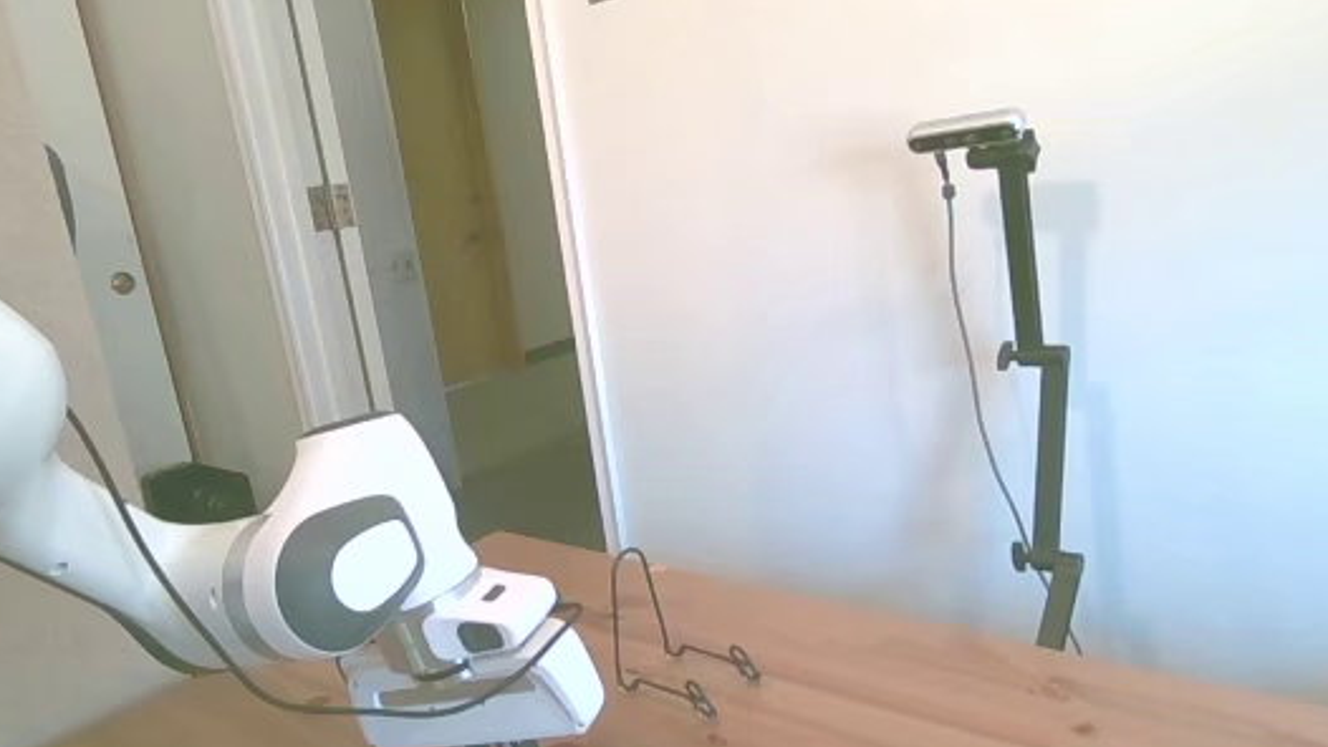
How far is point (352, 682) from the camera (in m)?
0.75
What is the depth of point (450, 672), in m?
0.69
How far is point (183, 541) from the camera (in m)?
0.64
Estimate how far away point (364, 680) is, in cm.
74.0
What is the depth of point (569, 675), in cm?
67.6
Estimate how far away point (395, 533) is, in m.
0.62
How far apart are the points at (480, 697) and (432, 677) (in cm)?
3.7
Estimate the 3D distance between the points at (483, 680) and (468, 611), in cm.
6.1
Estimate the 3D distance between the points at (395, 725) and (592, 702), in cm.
16.5
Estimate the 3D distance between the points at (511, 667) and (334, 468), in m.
0.18
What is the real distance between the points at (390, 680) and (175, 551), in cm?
18.2
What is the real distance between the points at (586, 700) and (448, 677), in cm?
9.9
